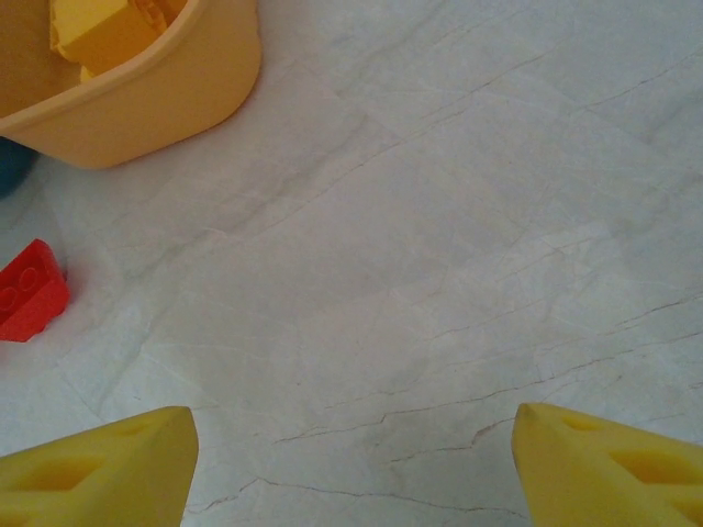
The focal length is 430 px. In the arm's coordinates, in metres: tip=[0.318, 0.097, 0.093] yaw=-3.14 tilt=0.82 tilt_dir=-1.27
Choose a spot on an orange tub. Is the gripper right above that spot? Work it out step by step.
Orange tub: at (183, 85)
Where the gripper would land: (418, 417)
Offset right in the picture: about -0.092 m
Offset up in the picture: about 0.146 m
Picture right, in the arm's axes = (cos(yaw), sin(yaw)) = (cos(-3.14), sin(-3.14)) = (-1.000, -0.002)
Picture up, in the arm's axes = (-sin(yaw), cos(yaw)) = (0.002, -1.000)
Move = offset right * picture right + offset up * picture up = -0.092 * (-1.000, -0.002) + 0.146 * (0.002, -1.000) = (0.092, -0.146) m
Goal = tip + move = (0.318, 0.097) + (0.092, -0.146) = (0.410, -0.049) m
Distance to move = sqrt(0.092^2 + (-0.146)^2) = 0.173 m
Lined up (within 0.02 m)? 0.173 >= 0.02, so no
